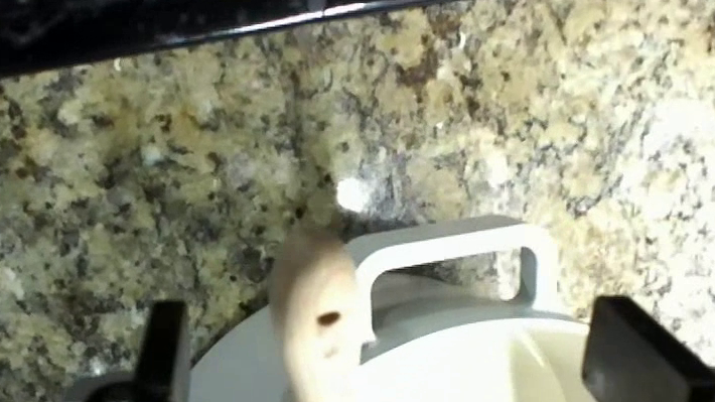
The distance from the granite counter at <59, 192> to the surface at <636, 110> is 0.288 m.
Seen from the camera, the granite counter at <59, 192> lies at a depth of 0.289 m.
The surface at <636, 110> has a depth from the camera of 0.404 m.
Out of the surface at <511, 208> and the surface at <290, 188>, the one further from the camera is the surface at <511, 208>.
From the viewpoint, the surface at <471, 174> is farther than the surface at <27, 291> by approximately 0.079 m.
Straight-line distance, the surface at <290, 188> to the surface at <471, 174>: 0.093 m.
The camera is separated from the surface at <191, 299> by 0.323 m.
